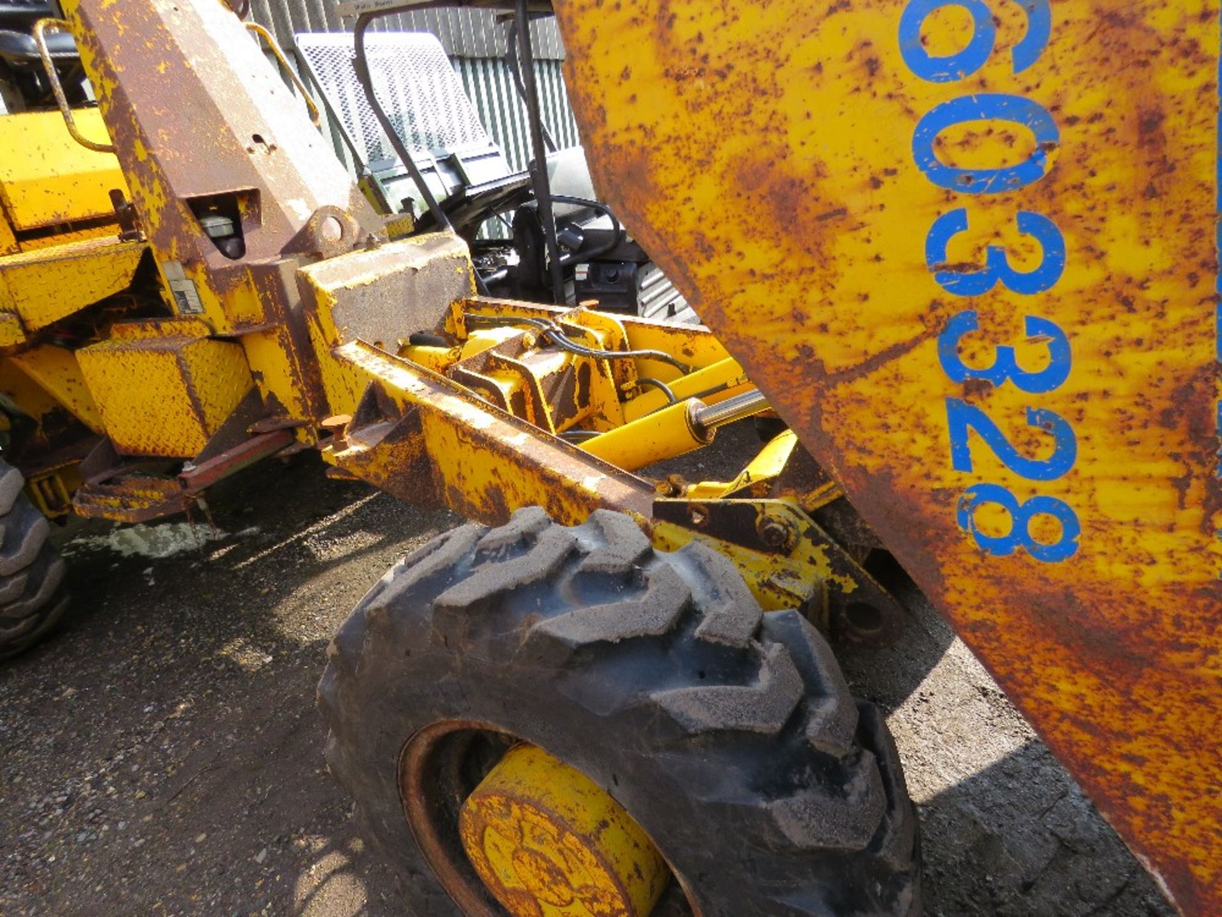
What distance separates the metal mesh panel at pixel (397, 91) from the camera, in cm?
The metal mesh panel at pixel (397, 91) sits about 426.8 centimetres away.
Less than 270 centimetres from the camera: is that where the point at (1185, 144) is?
yes
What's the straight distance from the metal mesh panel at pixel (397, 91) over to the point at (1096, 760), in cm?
Roughly 368.1 centimetres.
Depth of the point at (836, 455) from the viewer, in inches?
Approximately 55.7 inches.
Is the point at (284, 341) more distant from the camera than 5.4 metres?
no
